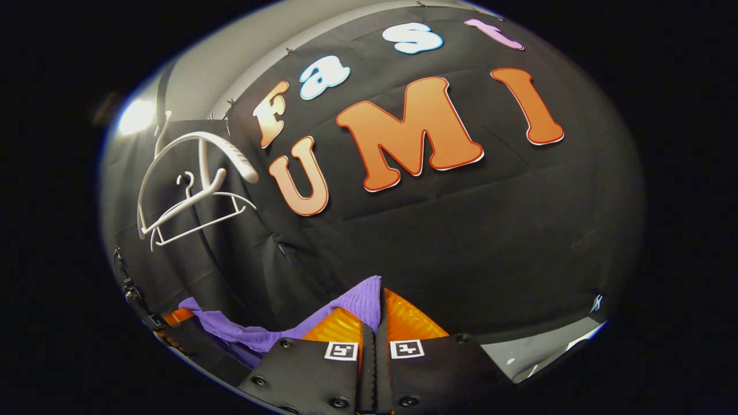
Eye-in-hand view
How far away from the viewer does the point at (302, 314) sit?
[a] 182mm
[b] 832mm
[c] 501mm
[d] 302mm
b
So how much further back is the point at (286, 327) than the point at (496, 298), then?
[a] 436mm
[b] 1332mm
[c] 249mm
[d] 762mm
c
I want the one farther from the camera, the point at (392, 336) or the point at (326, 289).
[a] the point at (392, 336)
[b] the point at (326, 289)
b
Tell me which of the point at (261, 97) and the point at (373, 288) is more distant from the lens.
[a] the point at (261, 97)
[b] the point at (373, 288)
a
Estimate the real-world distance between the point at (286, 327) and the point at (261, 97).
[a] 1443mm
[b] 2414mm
a
